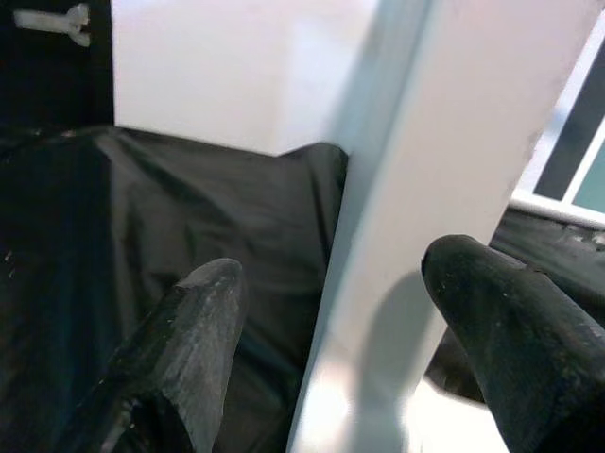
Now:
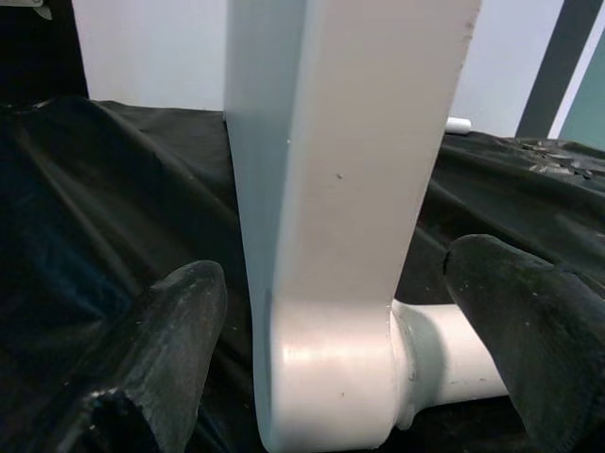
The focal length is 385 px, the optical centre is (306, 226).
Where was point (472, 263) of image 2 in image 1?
on the gripper
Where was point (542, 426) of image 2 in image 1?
on the gripper
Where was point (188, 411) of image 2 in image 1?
on the gripper
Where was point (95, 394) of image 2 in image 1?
on the gripper
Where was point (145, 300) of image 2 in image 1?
on the gripper
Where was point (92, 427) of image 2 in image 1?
on the gripper
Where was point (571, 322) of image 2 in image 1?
on the gripper
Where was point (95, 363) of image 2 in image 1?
on the gripper
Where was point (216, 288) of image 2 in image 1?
on the gripper
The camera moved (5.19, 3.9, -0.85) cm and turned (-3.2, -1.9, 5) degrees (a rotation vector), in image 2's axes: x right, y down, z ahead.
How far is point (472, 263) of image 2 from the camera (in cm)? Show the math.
Same point in image 1: it moves with the camera, so can't triangulate
Depth ~ 9.2 cm
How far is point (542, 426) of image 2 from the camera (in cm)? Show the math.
Same point in image 1: it moves with the camera, so can't triangulate
Depth ~ 6.7 cm
